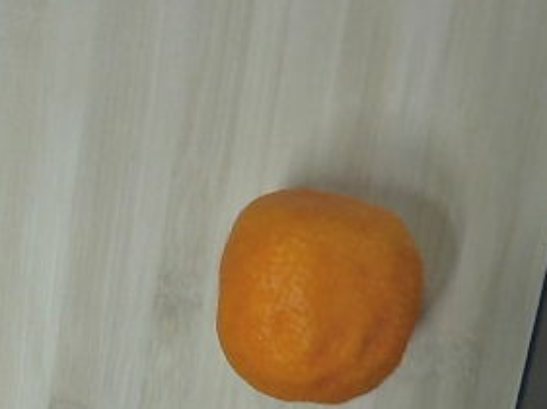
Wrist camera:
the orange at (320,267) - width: 65 mm
